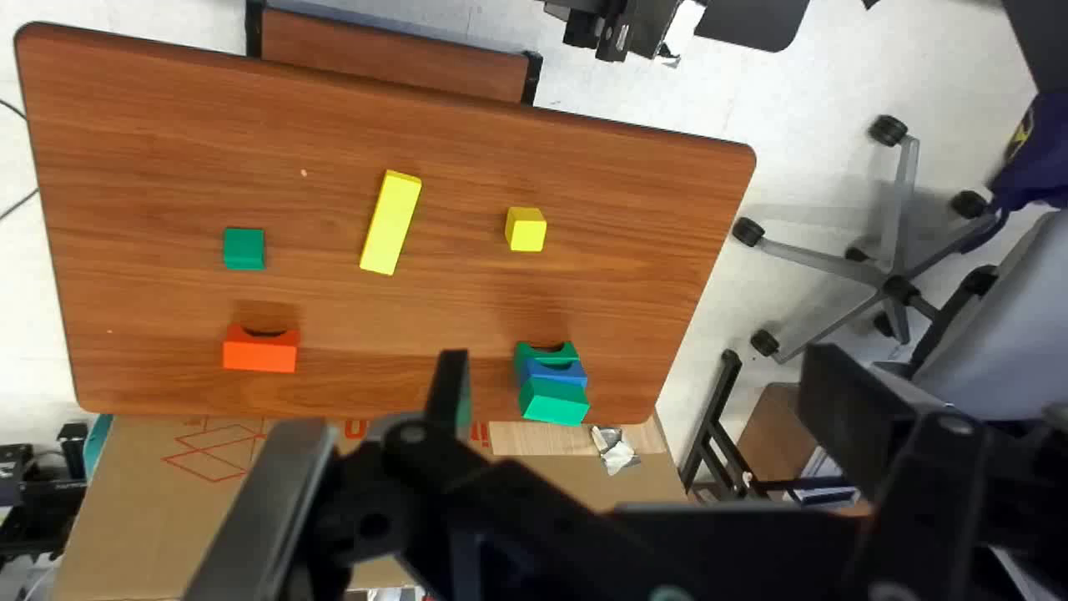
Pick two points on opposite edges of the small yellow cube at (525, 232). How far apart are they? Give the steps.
Real size ~ 3.7 cm
Edge pixels: (524, 251), (527, 208)
Size in the image = sqrt((527 - 524)**2 + (251 - 208)**2) = 43 px
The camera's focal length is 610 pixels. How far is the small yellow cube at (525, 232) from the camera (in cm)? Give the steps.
Depth = focal length * real size / size in the image = 610 * 3.7 / 43 = 52.5 cm
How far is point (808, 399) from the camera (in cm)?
15.8
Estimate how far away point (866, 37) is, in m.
1.220
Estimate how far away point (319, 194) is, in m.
0.511
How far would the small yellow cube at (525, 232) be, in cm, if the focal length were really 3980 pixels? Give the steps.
Depth = focal length * real size / size in the image = 3980 * 3.7 / 43 = 342.5 cm
